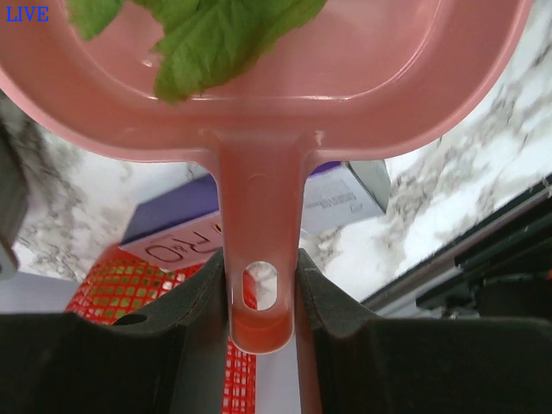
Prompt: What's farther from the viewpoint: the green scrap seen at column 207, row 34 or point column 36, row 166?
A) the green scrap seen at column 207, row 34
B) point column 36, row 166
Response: B)

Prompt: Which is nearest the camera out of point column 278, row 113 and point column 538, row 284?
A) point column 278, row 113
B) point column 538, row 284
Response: A)

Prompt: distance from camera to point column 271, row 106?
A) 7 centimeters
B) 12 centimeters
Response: B)

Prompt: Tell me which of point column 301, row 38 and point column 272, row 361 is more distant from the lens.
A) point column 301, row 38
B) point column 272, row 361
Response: B)

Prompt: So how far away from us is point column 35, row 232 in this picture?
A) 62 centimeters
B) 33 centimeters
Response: B)

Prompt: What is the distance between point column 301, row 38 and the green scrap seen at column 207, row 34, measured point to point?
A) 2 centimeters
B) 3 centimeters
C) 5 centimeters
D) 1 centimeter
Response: B)

